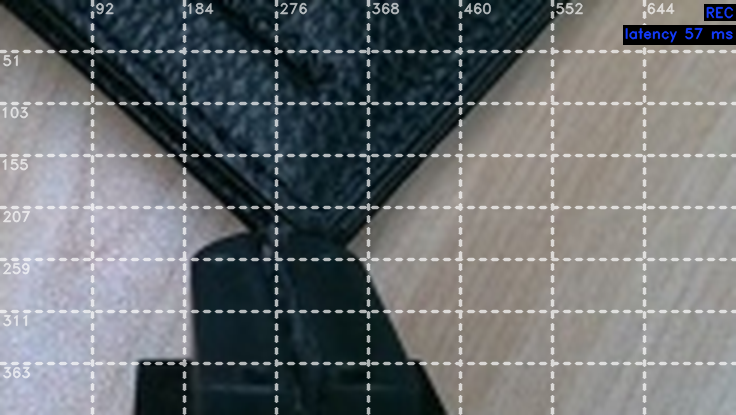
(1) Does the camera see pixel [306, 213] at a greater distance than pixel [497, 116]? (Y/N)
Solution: N
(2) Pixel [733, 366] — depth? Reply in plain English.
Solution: The depth is 12.6 centimetres.
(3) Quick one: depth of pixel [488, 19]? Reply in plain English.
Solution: Around 12.0 centimetres.
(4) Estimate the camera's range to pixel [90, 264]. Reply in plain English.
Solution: Somewhere near 11.5 centimetres.
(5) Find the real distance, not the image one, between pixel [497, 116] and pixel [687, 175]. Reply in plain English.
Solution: approx 2.6 centimetres
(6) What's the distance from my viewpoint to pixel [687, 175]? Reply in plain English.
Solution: Around 13.2 centimetres.
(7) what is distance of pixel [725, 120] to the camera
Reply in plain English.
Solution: It's roughly 13.5 centimetres from the lens.
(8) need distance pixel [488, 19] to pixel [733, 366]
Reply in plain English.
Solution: Best guess: 5.3 centimetres.
